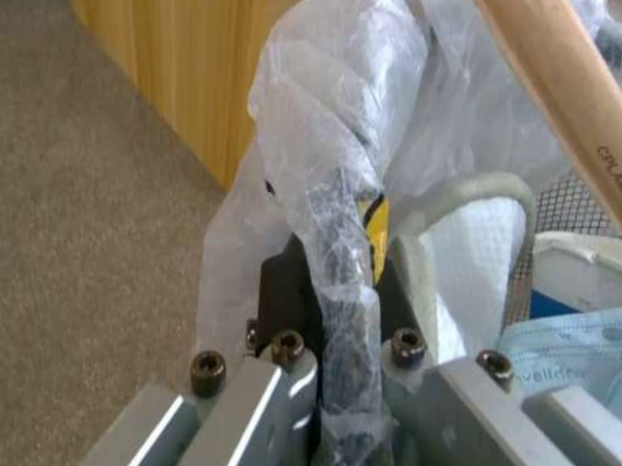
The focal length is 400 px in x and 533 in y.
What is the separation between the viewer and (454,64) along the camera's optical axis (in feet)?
0.520

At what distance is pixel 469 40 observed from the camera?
156 millimetres

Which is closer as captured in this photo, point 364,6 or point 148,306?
point 364,6

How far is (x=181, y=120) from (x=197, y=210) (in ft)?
0.341

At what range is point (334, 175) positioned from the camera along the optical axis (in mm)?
114

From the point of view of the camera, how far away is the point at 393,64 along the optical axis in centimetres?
13.4

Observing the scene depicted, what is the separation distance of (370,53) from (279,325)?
70 mm

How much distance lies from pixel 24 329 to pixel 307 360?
389mm

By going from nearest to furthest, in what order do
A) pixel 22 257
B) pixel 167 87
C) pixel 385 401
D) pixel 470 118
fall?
pixel 385 401 → pixel 470 118 → pixel 22 257 → pixel 167 87

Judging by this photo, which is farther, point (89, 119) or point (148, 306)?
point (89, 119)

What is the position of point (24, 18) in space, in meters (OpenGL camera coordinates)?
(-0.449, 0.253, -0.599)

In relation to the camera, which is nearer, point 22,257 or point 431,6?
point 431,6

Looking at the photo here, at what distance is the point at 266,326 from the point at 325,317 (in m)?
0.016

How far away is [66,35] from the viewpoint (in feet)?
1.971

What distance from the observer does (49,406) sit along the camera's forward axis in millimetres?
337

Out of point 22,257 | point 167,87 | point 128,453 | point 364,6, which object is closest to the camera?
point 128,453

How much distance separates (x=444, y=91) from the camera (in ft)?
0.532

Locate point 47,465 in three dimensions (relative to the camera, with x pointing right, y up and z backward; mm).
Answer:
(-221, -147, -313)

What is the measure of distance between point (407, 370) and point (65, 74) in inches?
24.68

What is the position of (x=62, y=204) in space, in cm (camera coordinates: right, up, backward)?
(-29.1, 2.5, -44.6)

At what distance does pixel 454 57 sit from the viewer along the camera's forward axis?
15.7cm

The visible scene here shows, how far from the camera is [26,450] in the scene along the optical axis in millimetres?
315

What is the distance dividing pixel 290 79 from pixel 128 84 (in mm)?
532
